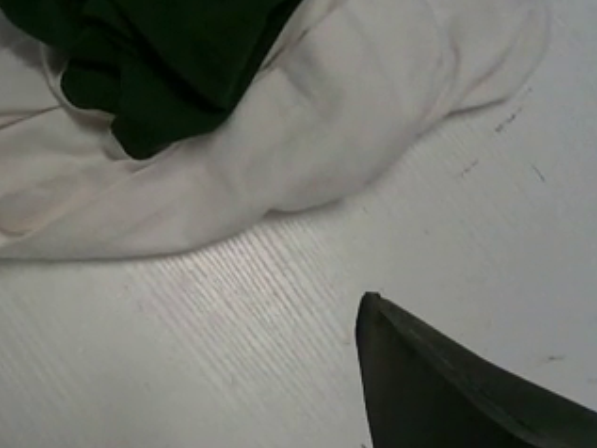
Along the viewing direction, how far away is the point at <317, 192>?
35.7 cm
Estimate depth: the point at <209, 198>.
35.4 cm
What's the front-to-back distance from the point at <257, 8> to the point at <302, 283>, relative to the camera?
6.7 cm
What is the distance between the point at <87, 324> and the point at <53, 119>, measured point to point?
10.3 cm
